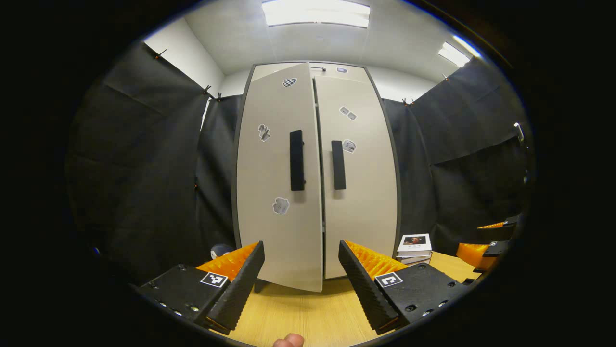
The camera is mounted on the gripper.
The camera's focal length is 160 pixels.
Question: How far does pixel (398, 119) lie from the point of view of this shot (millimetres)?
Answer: 846 mm

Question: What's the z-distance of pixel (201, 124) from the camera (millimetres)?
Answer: 891 mm

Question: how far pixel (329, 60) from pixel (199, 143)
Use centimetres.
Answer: 212.8 cm

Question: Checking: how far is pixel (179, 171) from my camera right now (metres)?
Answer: 0.648 m

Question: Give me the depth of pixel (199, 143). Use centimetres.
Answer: 88.6 cm

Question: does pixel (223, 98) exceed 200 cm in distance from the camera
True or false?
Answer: false

